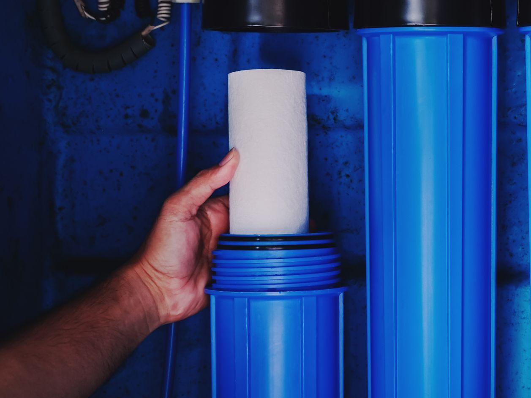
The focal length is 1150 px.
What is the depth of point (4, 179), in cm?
104.1
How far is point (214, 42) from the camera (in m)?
1.074
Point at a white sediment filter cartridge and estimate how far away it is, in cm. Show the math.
Location: (268, 151)
Endpoints: (267, 68), (270, 234)
Apparent size = √((270 − 267)² + (234 − 68)²) = 166 px
Physical size ≈ 13.9 cm
Depth = focal length × physical size ÷ apparent size = 1150 × 13.9 ÷ 166 = 96.3 cm
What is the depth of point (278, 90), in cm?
96.5
